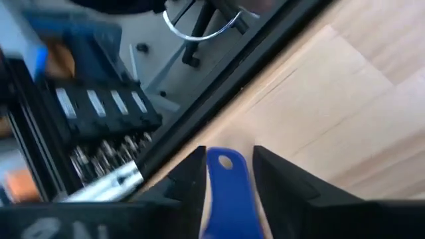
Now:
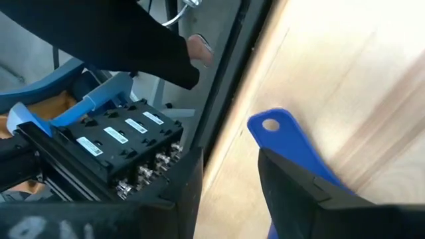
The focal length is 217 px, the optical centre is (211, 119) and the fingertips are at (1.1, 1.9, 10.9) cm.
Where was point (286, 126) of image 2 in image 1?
[238, 168]
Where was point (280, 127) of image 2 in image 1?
[233, 167]
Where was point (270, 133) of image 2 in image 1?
[223, 169]
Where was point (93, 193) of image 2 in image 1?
[46, 146]
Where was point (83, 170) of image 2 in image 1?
[48, 123]
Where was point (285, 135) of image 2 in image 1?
[235, 176]
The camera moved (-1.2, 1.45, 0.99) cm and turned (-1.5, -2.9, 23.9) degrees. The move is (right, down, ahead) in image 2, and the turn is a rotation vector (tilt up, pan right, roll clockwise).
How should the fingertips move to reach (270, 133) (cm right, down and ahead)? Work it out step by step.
Same point in image 1: (223, 169)
Lens distortion: small
Corrected for the turn = (223, 169) rotated by (1.5, 2.9, -23.9) degrees = (252, 152)
Shift in y = 152 - 133 = 19 px
Pixels from centre = 152 - 119 = 33 px
Depth = (focal length * move down - pixels from centre * move ahead) / shift = (217 * 1.45 - 33 * 0.99) / 19 = (314.65 - 32.67) / 19 = 281.98 / 19 = 14.8 cm
Right of the camera = (x - centre x) * depth / focal length = (270 - 211) * 14.8 / 217 = 4.0 cm
Down from the camera = (y - centre y) * depth / focal length = (133 - 119) * 14.8 / 217 = 1.0 cm
From the fingertips = (right, down, depth) - fingertips = (4.0, 1.0, 14.8) - (1.1, 1.9, 10.9) = (2.9, -0.9, 3.9) cm
Would closing now pinch that exact spot? no
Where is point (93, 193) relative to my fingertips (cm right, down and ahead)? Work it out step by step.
Same point in image 1: (46, 146)
Lens distortion: small
Corrected for the turn = (46, 146) rotated by (1.5, 2.9, -23.9) degrees = (86, 199)
Shift in x = 86 - 93 = -7 px, too small to triangulate
Depth by eye ≈ 27.8 cm
Right of the camera ≈ -15.4 cm
Down from the camera ≈ 9.6 cm
From the fingertips = (right, down, depth) - fingertips = (-15.4, 9.6, 27.8) - (1.1, 1.9, 10.9) = (-16.5, 7.7, 16.9) cm
Would closing now pinch that exact spot? no
